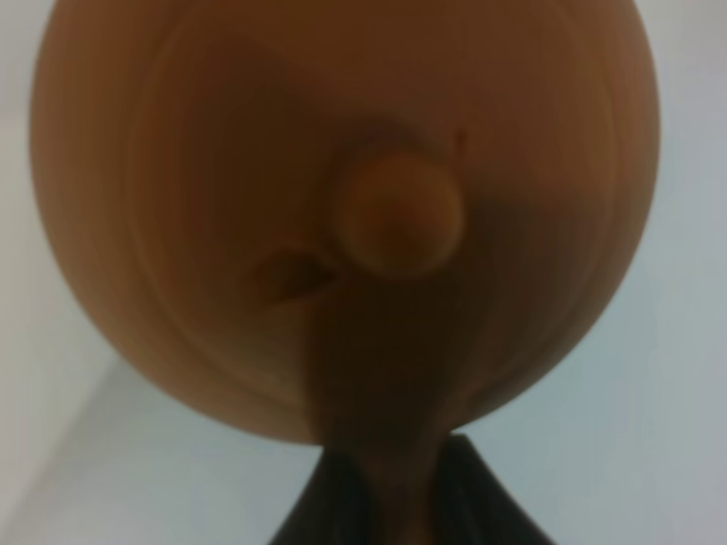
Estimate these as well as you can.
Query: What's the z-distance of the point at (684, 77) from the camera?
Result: 7.3 inches.
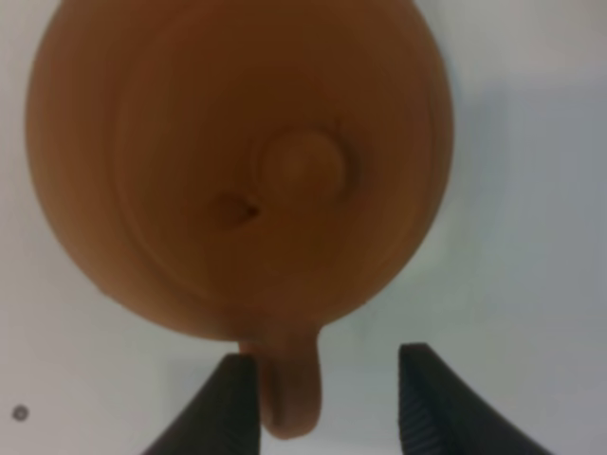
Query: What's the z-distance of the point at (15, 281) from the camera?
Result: 6.1 inches.
